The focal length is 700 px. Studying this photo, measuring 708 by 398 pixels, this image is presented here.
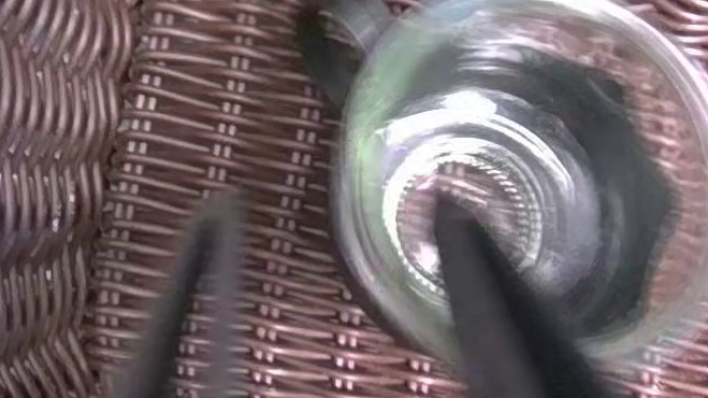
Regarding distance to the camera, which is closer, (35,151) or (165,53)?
(35,151)

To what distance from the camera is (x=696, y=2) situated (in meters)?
0.188

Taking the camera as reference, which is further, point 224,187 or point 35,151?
point 224,187

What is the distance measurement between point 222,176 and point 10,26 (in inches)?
2.66

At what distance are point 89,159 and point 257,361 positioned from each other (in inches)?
2.68

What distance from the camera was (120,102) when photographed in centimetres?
17.7

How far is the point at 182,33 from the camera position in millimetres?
181

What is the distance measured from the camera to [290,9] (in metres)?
0.187

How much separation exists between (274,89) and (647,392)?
132mm

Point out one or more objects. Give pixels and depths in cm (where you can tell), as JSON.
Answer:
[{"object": "basket floor", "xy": [256, 61], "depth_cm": 18.5}, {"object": "clear glass cup", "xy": [557, 115]}]

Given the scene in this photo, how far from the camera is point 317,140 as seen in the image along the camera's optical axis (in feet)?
0.615

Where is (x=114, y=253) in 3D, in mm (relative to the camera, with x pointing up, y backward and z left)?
(-14, -175, 63)

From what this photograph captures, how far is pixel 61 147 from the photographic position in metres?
0.156

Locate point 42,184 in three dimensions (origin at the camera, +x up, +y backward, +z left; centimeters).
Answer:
(0.3, -14.9, 7.0)

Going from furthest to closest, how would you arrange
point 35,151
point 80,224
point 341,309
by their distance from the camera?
point 341,309 → point 80,224 → point 35,151

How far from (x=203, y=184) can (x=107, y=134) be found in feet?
0.090

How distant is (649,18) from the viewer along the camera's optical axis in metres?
0.196

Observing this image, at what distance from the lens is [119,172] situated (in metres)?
0.175
